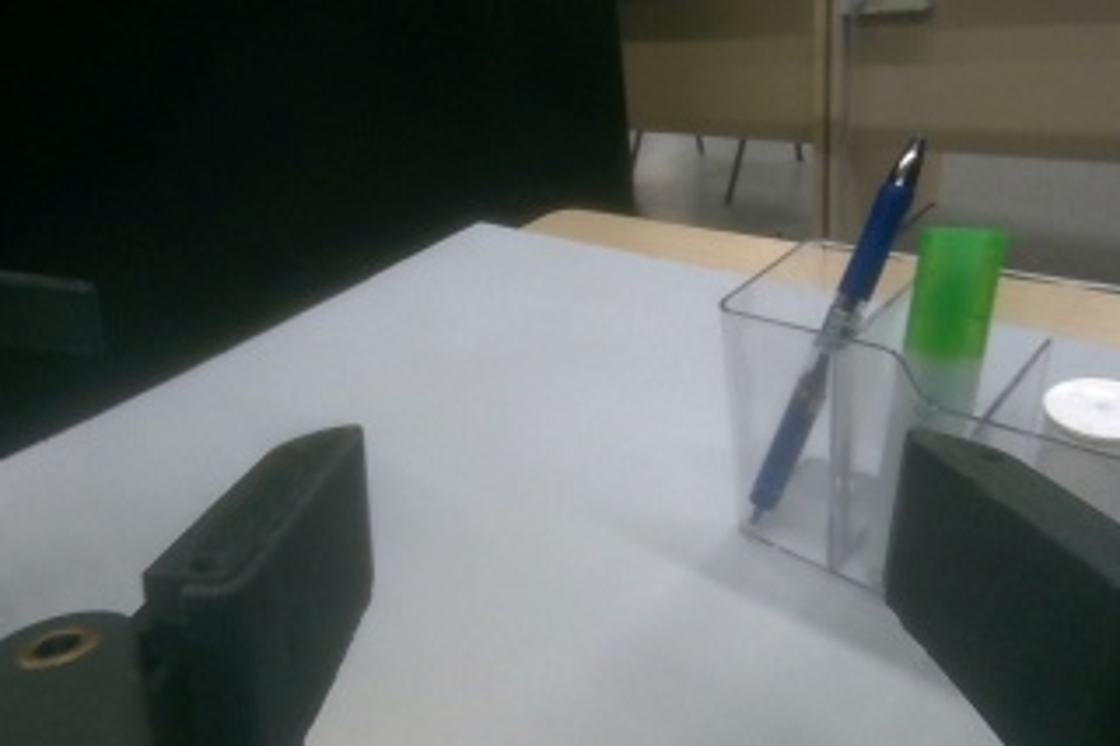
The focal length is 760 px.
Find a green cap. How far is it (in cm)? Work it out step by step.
Position in the image: (964, 253)
Edges: (945, 360), (966, 229)
Size in pixels = sqrt((966 - 945)^2 + (360 - 229)^2) = 133 px
Actual size: about 4.0 cm
Distance from the camera = focal length * actual size / size in pixels = 760 * 4.0 / 133 = 22.9 cm
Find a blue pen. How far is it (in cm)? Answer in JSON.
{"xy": [792, 439], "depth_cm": 25.8}
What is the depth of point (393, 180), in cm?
124.0
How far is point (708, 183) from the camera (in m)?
2.586
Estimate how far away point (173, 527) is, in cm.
38.0
